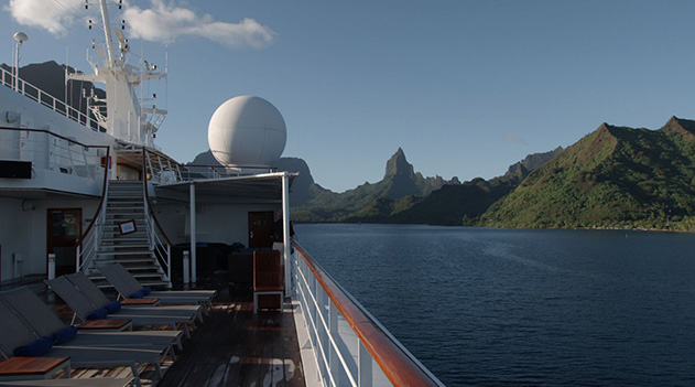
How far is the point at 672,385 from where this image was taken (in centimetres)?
1289

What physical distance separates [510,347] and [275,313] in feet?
36.8

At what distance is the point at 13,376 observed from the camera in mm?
2793

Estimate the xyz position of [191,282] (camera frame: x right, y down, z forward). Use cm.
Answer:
(-305, 174, 892)

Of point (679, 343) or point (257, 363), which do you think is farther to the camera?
point (679, 343)

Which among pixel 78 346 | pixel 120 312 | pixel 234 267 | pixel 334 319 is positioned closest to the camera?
pixel 334 319

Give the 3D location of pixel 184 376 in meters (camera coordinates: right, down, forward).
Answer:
(-1.33, 1.49, 3.73)

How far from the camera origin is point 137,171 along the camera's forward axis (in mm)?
16047

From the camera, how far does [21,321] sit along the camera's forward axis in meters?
3.43

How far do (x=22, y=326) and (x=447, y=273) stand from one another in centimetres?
2782

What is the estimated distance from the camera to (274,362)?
4086 millimetres

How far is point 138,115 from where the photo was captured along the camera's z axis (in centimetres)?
1669

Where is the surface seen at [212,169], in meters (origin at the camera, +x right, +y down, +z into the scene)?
(-3.74, -0.67, 12.62)

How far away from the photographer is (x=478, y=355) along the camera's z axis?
14008mm

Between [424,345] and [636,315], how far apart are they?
10.8 m

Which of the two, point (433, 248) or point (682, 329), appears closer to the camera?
point (682, 329)

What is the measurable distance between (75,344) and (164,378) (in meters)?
0.74

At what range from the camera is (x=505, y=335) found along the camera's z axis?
52.0ft

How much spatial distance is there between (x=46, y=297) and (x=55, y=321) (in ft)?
14.8

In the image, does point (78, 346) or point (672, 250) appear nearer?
point (78, 346)

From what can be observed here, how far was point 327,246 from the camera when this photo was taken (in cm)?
5609

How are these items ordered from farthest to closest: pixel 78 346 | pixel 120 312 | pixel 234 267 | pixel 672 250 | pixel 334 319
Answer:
pixel 672 250 > pixel 234 267 > pixel 120 312 > pixel 78 346 > pixel 334 319

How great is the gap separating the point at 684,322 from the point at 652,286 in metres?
9.03
